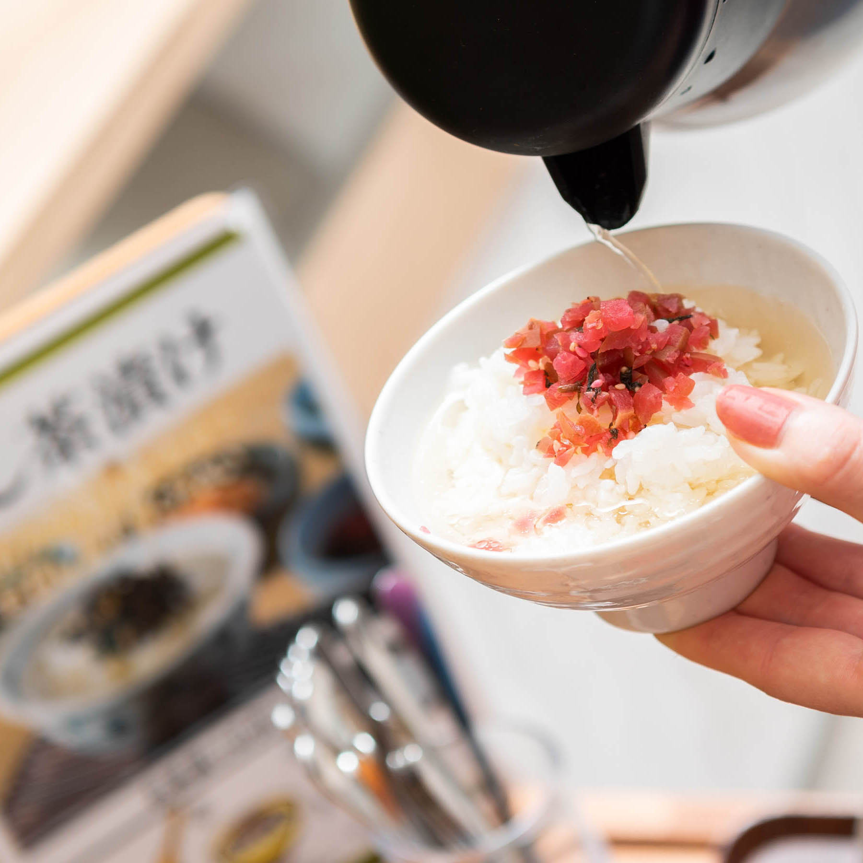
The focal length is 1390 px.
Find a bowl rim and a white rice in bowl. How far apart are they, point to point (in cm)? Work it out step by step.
Bowl rim: at (631, 539), depth ≈ 27.0 cm
White rice in bowl: at (591, 487), depth ≈ 30.5 cm
Gap across the image ≈ 0.9 cm
Depth gap = 30.5 - 27.0 = 3.5 cm
Distance = sqrt(gap across the image^2 + depth gap^2) = sqrt(0.9^2 + 3.5^2) = 3.6 cm
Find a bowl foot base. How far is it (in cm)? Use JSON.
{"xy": [697, 600], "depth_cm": 33.9}
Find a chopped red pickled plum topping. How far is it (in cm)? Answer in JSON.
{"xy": [612, 367], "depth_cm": 31.2}
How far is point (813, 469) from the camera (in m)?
0.273
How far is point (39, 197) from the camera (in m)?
0.506
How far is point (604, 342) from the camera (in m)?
0.310
